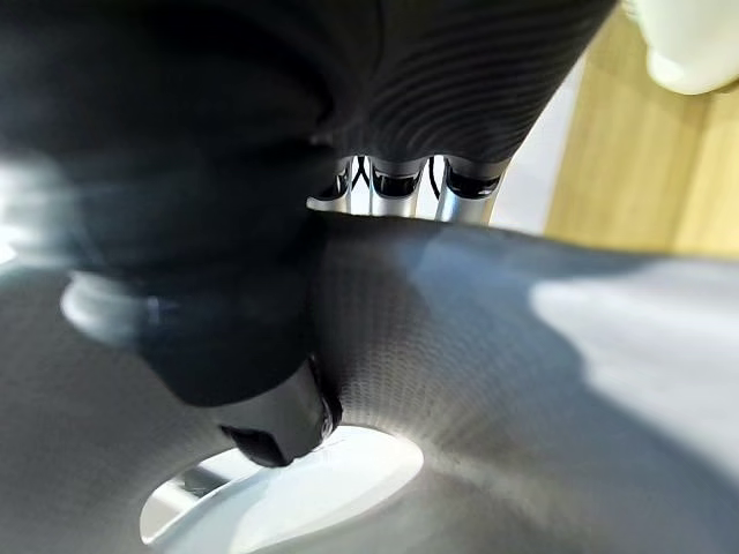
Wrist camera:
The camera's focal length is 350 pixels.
In camera coordinates, the grey fabric at (484,371) has a depth of 6.3cm.
The spot at pixel (301,379) sits 6.8cm from the camera.
Along the camera's viewing axis, the spot at pixel (476,479) is 7.5cm out.
